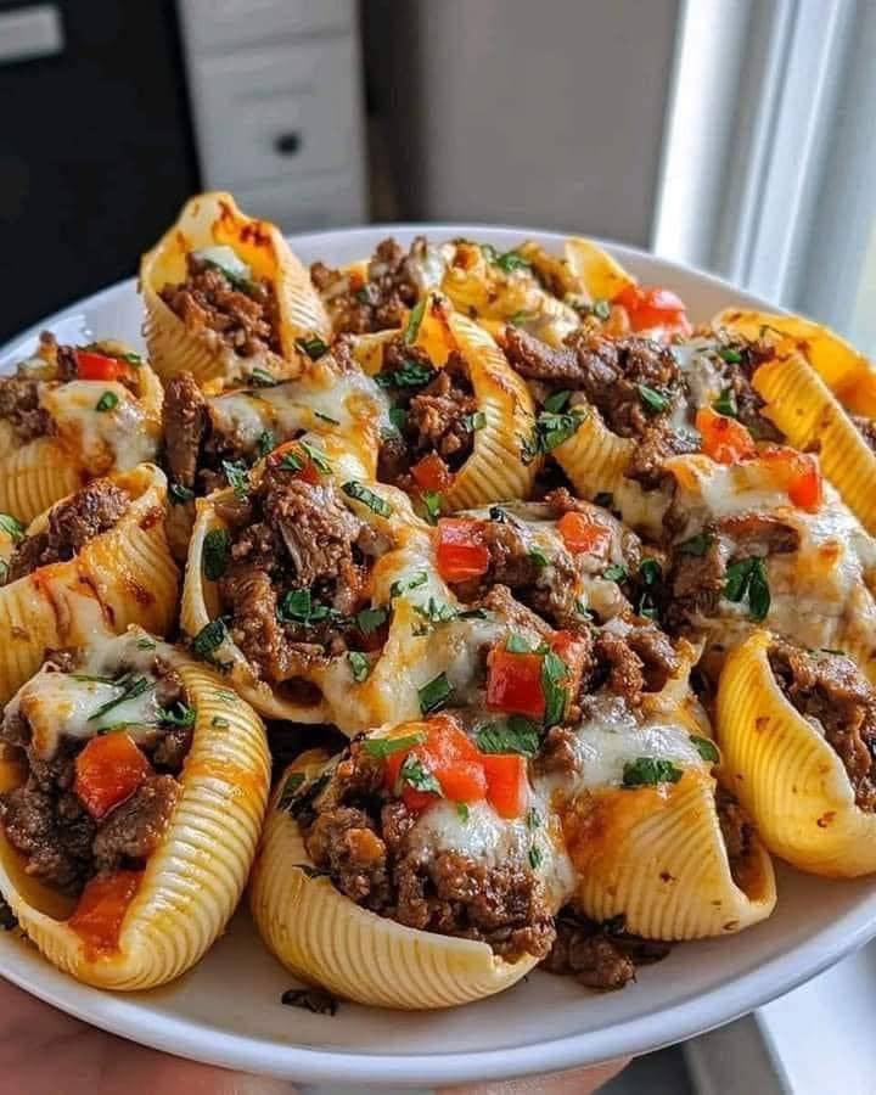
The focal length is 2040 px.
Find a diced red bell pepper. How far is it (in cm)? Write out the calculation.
Position in the image: (108, 771)
Opposite edges: (88, 810), (129, 737)
Apparent size = √((129 − 88)² + (810 − 737)²) = 84 px
True size ≈ 1.7 cm
Distance from the camera = focal length × true size / apparent size = 2040 × 1.7 / 84 = 41.3 cm
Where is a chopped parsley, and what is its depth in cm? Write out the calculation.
Position in the image: (554, 688)
Opposite edges: (551, 650), (554, 725)
Apparent size = √((554 − 551)² + (725 − 650)²) = 75 px
True size ≈ 1.6 cm
Distance from the camera = focal length × true size / apparent size = 2040 × 1.6 / 75 = 43.5 cm
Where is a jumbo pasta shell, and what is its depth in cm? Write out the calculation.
Position in the image: (360, 936)
Opposite edges: (253, 875), (479, 999)
Apparent size = √((479 − 253)² + (999 − 875)²) = 258 px
True size ≈ 5.2 cm
Distance from the camera = focal length × true size / apparent size = 2040 × 5.2 / 258 = 41.1 cm
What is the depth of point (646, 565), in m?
0.470
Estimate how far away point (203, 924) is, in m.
0.414
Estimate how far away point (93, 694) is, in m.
0.430
